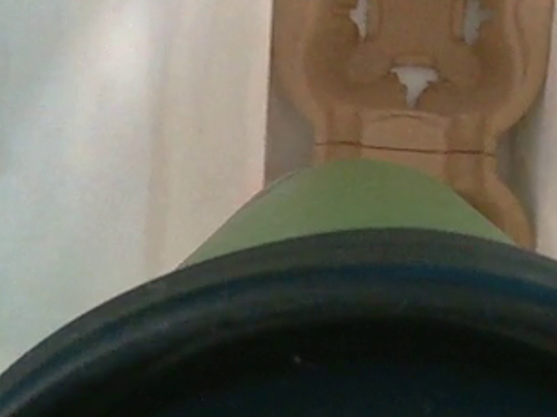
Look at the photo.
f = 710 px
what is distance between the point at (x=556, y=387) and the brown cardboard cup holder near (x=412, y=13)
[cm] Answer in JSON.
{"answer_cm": 25.0}
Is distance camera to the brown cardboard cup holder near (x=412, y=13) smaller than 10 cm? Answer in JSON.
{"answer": false}
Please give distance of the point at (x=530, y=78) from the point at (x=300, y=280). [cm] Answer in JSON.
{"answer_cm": 22.3}
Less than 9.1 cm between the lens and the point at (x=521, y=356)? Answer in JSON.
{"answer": true}
